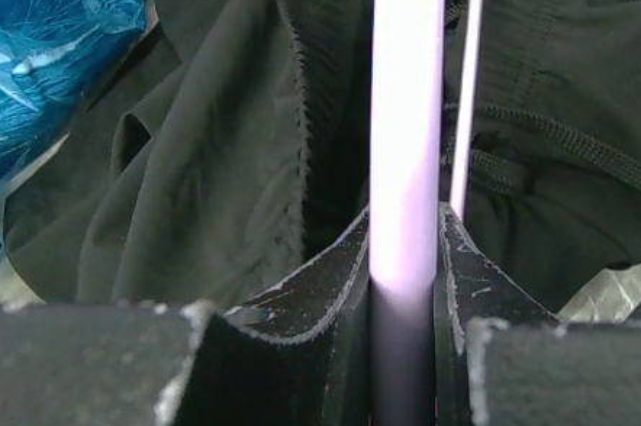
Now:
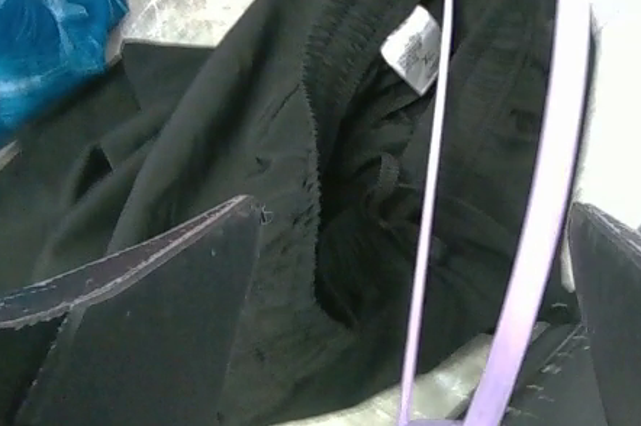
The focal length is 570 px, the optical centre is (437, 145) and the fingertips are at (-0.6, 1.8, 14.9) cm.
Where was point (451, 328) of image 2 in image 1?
[553, 268]
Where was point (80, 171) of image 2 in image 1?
[121, 143]
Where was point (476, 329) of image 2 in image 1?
[594, 265]
